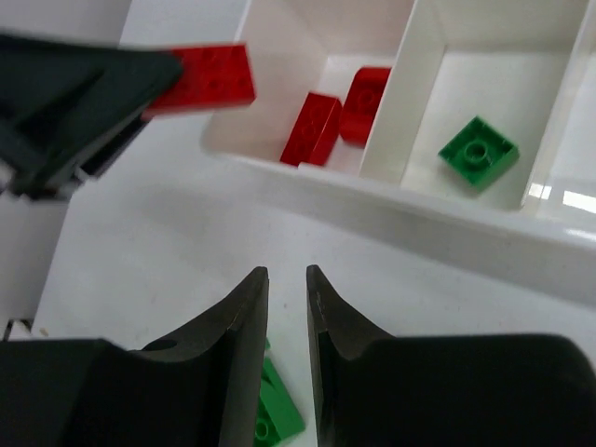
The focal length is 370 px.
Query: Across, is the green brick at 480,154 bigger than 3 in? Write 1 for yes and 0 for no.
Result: 0
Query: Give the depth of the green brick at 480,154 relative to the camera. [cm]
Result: 22.6 cm
